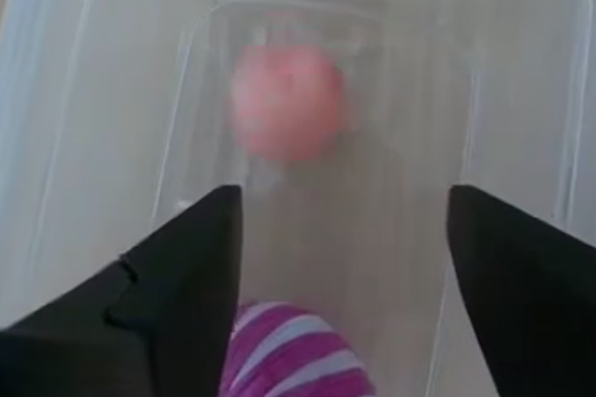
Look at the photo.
If I'm looking through this camera, how far away is the magenta white-striped ball? Roughly is fine.
Answer:
11 cm
How about the small pink-red round fruit, does it exceed 1.4 cm across?
Answer:
yes
Guess how far the small pink-red round fruit is from the lens. Roughly is fine.
Answer:
14 cm
